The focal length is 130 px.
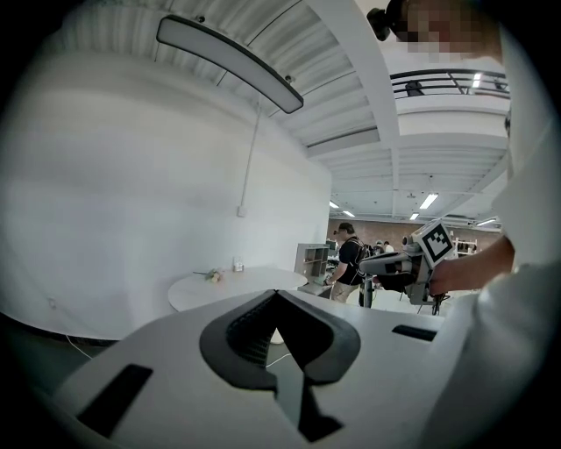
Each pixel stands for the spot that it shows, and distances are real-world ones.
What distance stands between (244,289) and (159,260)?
69.8 cm

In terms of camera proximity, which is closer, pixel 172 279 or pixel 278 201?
pixel 172 279

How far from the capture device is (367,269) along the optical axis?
235 mm

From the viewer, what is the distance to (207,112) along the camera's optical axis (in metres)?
0.892

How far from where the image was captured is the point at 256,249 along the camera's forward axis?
4.699ft

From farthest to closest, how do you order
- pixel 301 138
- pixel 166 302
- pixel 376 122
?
pixel 301 138
pixel 376 122
pixel 166 302

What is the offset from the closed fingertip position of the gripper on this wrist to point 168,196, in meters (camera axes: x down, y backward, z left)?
(-0.266, -0.696, 0.837)

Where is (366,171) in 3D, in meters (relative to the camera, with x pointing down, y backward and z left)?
(-1.149, -2.402, -1.850)

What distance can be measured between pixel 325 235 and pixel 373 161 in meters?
1.720

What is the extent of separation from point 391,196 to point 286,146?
3.851m

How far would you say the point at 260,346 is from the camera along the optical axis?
0.078 m

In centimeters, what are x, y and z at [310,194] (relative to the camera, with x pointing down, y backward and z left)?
(-52.1, -214.5, -51.7)

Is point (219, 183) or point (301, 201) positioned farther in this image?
point (301, 201)

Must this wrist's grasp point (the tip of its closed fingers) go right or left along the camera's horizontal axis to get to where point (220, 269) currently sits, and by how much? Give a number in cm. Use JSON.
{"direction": "left", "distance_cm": 47.9}

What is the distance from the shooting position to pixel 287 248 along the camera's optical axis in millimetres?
1807

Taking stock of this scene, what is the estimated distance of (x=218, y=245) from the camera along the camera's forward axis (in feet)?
3.696

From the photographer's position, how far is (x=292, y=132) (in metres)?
1.697

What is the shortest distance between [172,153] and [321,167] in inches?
93.27

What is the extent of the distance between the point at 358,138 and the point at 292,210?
4.490 feet

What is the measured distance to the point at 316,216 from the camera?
2.314 metres

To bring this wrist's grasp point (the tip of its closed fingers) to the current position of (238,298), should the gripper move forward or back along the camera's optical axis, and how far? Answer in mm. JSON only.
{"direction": "back", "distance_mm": 20}

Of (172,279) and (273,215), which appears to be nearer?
(172,279)

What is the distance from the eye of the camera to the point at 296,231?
1.933 m

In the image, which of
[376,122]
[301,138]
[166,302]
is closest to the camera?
[166,302]

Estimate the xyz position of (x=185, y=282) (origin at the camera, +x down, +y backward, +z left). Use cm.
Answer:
(40.8, -77.8, 66.9)

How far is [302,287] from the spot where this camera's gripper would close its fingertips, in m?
1.919

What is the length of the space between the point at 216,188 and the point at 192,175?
227 millimetres
